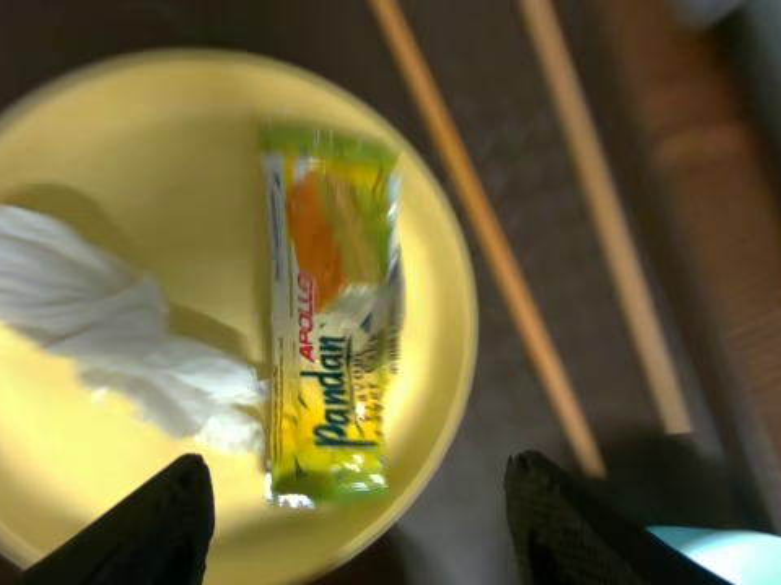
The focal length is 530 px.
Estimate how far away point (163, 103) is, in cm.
19.1
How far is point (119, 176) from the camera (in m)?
0.190
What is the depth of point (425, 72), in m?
0.224
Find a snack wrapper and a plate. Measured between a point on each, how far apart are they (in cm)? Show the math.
Snack wrapper: at (331, 177), depth ≈ 19.7 cm
Plate: at (121, 153), depth ≈ 19.0 cm
Difference across the image ≈ 7.6 cm
Depth difference = 19.7 - 19.0 = 0.7 cm
Straight-line distance = sqrt(difference across the image^2 + depth difference^2) = sqrt(7.6^2 + 0.7^2) = 7.6 cm
